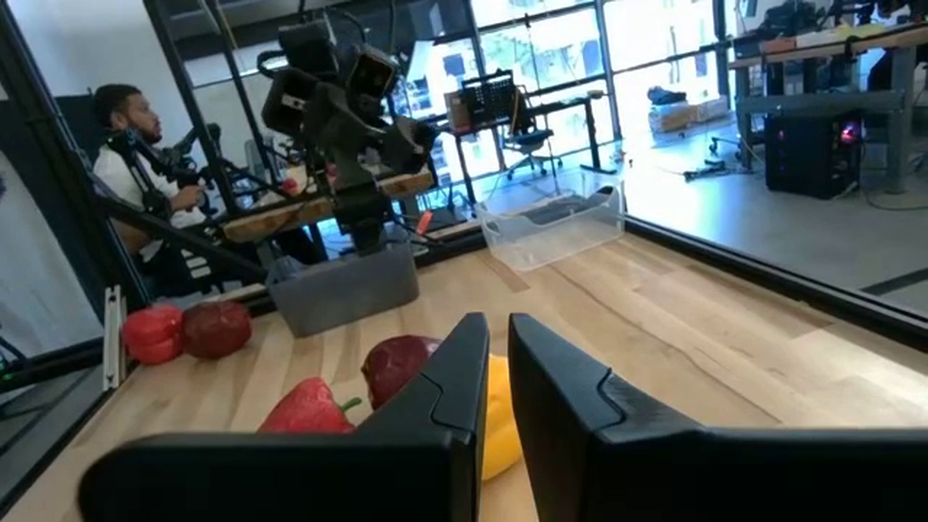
Of the two candidates, the red pepper at (308, 412) and the yellow pepper at (500, 435), the one nearest the TCP is the yellow pepper.
